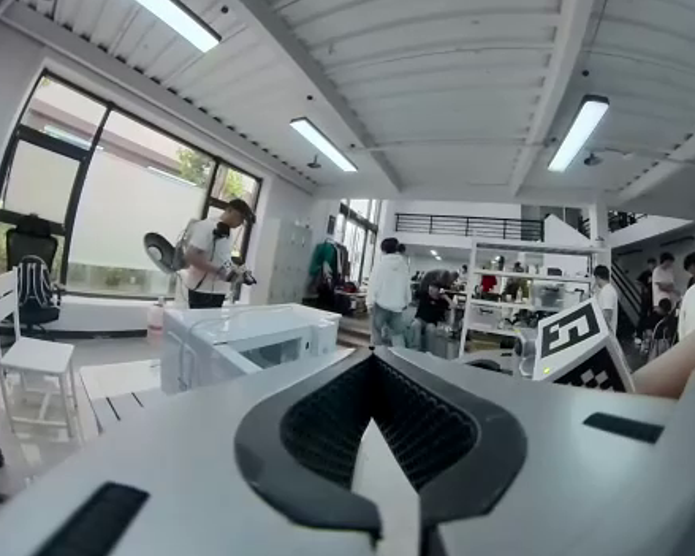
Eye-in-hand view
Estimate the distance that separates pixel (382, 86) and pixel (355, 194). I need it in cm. About 277.7 cm
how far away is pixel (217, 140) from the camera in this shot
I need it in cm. About 286.4 cm
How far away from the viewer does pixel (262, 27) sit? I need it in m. About 1.032 m
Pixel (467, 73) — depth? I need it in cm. About 135.0 cm
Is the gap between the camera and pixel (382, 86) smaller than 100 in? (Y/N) Y
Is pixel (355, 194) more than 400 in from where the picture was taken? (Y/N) N
